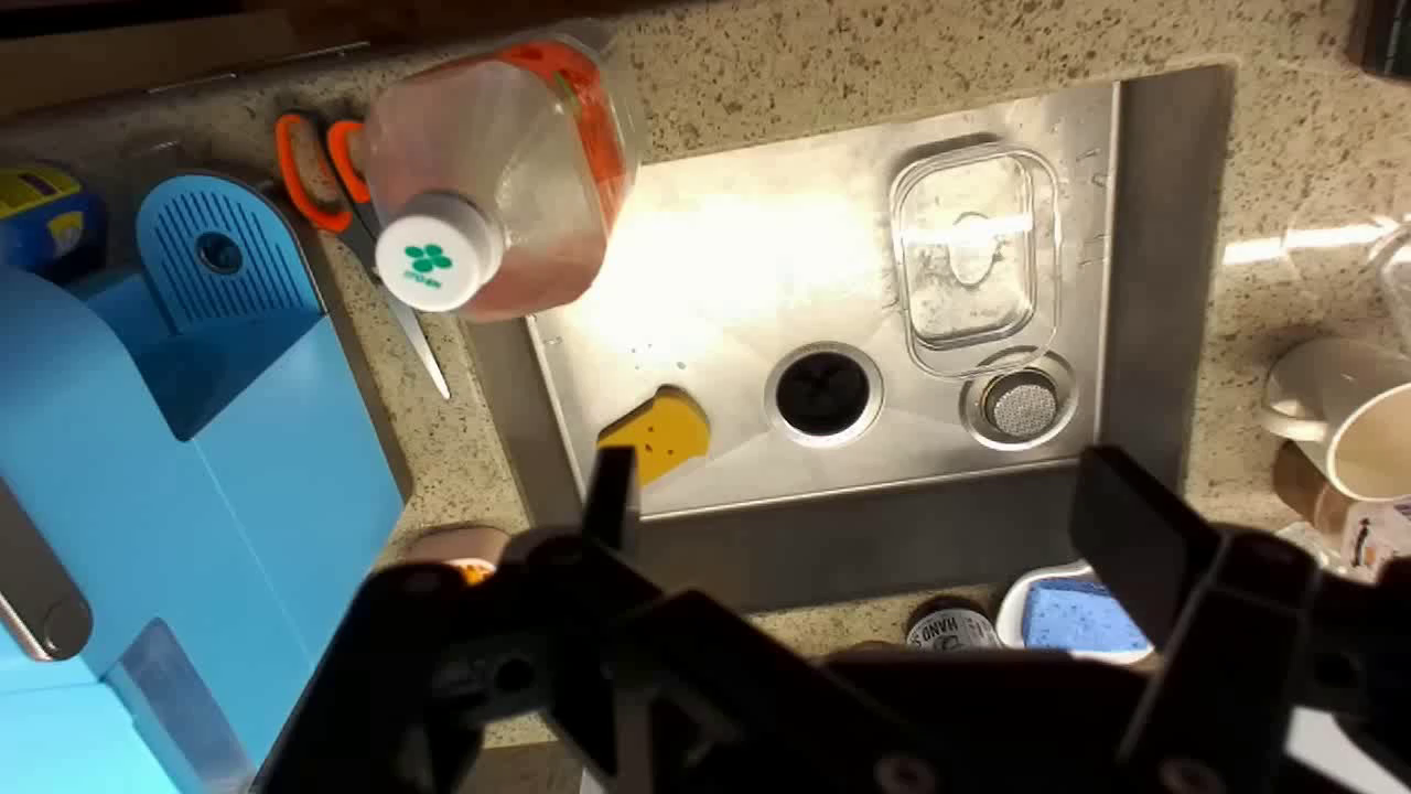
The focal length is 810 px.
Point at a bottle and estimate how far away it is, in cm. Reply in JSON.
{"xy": [507, 176], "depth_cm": 25.5}
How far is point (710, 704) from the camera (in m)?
0.082
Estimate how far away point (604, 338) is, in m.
0.735
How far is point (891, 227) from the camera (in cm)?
69.3
